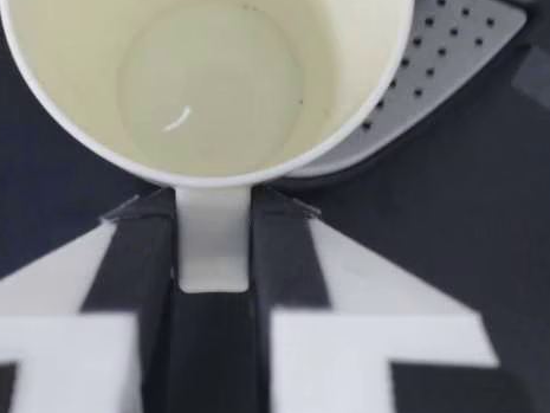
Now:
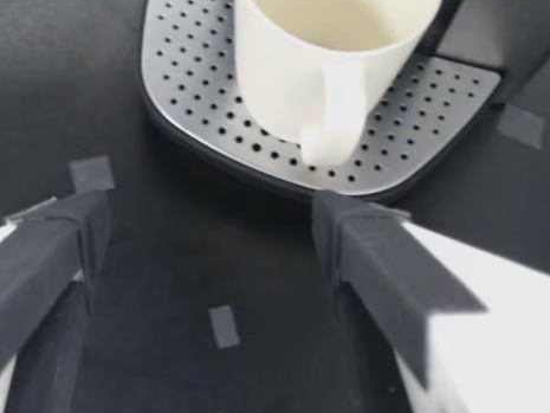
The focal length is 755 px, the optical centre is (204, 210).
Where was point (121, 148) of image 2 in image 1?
[2, 55]
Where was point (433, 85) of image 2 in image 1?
[431, 20]
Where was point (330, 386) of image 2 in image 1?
[225, 406]
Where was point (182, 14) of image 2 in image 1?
out of view
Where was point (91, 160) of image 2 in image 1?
out of view
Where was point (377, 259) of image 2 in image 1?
on the gripper
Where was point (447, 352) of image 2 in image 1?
on the gripper
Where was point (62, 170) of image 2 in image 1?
out of view
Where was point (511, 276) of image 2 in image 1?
on the gripper
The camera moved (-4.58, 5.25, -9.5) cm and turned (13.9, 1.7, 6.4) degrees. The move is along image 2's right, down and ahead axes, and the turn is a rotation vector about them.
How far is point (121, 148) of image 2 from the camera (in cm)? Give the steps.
Match in image 1: (2, 55)
Lens distortion: small
Without the rotation = (2, 55) rotated by (-13.9, -1.7, -6.4) degrees = (-25, 264)
Disparity in x = -25 - 121 = -146 px
Pixels from centre = -25 - 204 = -229 px
Depth = (focal length · move right - pixels from centre · move ahead) / disparity = (755 · (-4.58) - (-229) · (-9.5)) / (-146) = (-3457.9 - 2175.5) / (-146) = -5633.4 / (-146) = 38.6 cm
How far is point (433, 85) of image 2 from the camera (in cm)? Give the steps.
Match in image 1: (431, 20)
Lens distortion: small
Without the rotation = (431, 20) rotated by (-13.9, -1.7, -6.4) degrees = (388, 186)
Disparity in y = 186 - 85 = 101 px
Pixels from centre = 186 - 210 = -24 px
Depth = (focal length · move down - pixels from centre · move ahead) / disparity = (755 · 5.25 - (-24) · (-9.5)) / 101 = (3963.75 - 228) / 101 = 3735.75 / 101 = 37.0 cm
